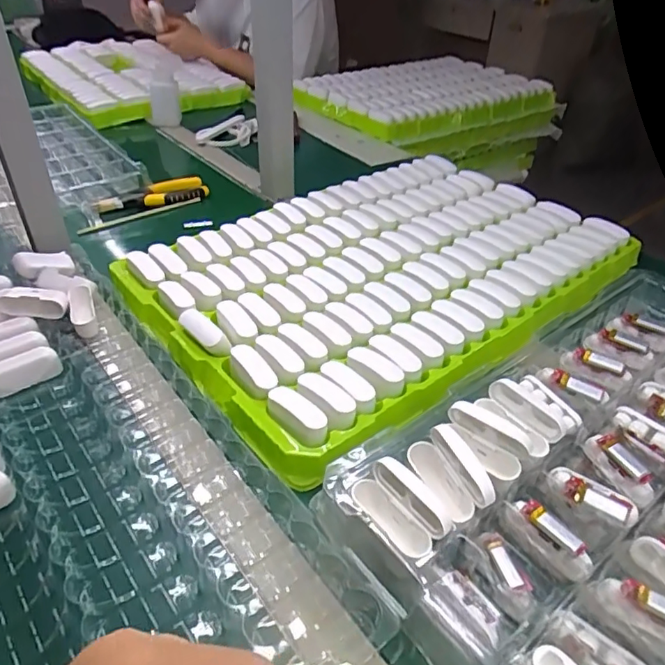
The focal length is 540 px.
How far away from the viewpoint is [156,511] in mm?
416

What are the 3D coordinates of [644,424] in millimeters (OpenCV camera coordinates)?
(255, 75, 438)

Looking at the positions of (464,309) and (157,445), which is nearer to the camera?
(157,445)

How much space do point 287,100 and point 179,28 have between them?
700 millimetres

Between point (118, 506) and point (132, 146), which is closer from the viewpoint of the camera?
point (118, 506)

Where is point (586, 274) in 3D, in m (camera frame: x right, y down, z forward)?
(0.305, -0.069, 0.644)

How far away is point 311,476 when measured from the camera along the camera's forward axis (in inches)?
17.32

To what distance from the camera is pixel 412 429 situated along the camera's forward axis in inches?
16.16

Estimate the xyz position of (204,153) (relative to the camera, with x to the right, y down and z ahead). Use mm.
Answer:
(-254, -357, 1067)

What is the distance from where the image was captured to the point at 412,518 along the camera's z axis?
14.15 inches

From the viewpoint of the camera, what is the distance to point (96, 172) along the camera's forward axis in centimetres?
85.1

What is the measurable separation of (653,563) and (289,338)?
351 mm

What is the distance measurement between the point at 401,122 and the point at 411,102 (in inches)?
4.00

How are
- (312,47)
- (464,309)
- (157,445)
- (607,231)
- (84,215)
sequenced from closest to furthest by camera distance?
(157,445) < (464,309) < (607,231) < (84,215) < (312,47)

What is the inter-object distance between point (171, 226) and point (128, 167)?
110 mm

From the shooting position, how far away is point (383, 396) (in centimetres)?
48.3

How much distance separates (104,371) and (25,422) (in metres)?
0.084

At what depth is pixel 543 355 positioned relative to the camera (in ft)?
1.604

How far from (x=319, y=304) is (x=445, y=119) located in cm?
72.5

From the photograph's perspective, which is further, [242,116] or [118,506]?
[242,116]

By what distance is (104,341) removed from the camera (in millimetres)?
562

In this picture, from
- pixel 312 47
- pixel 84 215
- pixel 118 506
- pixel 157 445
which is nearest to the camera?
pixel 118 506

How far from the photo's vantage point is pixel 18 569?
14.66 inches
